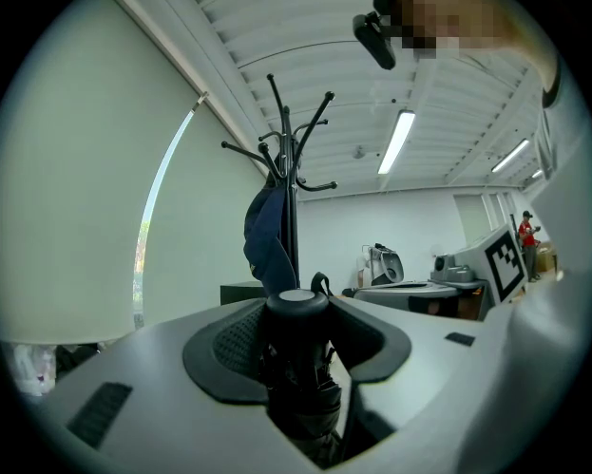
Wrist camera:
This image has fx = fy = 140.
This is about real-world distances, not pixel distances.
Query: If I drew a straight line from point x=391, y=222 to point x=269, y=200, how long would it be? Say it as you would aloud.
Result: three hundred thirty-eight centimetres
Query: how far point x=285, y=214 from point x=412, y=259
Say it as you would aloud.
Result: three hundred forty centimetres
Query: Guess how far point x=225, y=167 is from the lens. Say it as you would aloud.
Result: one hundred twenty-seven centimetres
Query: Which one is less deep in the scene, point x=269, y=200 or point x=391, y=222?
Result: point x=269, y=200
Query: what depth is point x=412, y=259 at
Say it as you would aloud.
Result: two hundred fifty-four centimetres
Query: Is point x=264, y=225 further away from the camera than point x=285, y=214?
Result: no
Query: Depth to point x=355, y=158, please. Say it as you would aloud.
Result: one hundred seventy-four centimetres
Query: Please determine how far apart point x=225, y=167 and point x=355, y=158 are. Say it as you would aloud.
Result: one hundred sixty-six centimetres
